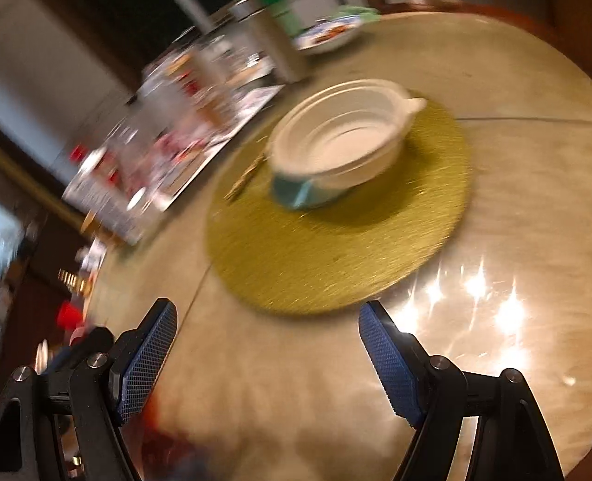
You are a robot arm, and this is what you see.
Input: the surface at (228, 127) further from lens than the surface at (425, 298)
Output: Yes.
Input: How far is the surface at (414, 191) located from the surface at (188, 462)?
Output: 0.336 metres.
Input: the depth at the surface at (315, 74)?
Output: 0.485 metres.
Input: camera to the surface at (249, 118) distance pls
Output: 0.471 metres.
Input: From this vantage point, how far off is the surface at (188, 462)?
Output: 0.205 metres.
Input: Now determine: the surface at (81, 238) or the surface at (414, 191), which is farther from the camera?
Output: The surface at (81, 238).
